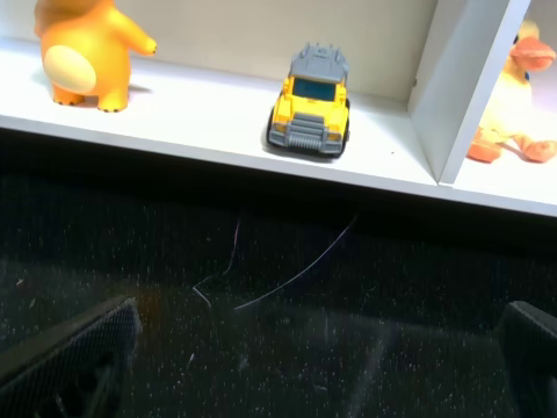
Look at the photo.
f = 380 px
Which is the closer of the two, the yellow truck at (310, 99) or the yellow plush duck at (512, 99)?
Answer:
yellow truck
I'd like the distance from the camera to the orange duck at (89, 52). Give it in mm. Leave out the unit.
Answer:
291
In three-dimensional space, how far apart are the yellow truck at (310, 99) and point (504, 101)? Give it in mm. Leave out the unit.
Answer:
183
what depth is point (470, 17) at
Give it in mm. Leave out the unit.
Answer:
273
Do you think point (397, 397) or point (504, 101) is closer to the camera?
Answer:
point (397, 397)
